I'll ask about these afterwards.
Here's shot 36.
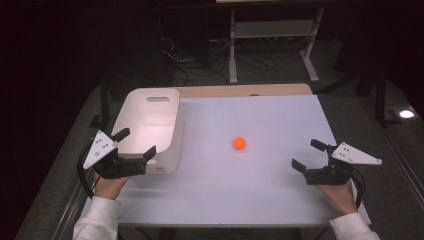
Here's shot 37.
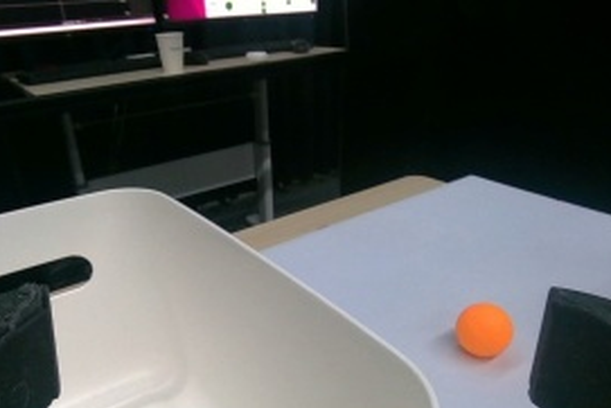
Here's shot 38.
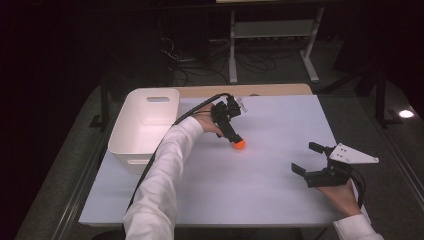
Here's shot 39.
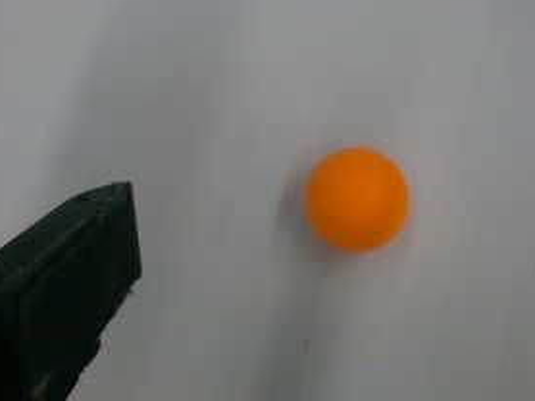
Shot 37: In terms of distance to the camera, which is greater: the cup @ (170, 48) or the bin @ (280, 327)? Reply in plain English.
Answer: My answer is the cup.
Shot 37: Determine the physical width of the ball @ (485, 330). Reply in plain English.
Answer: I'd put it at 4 cm.
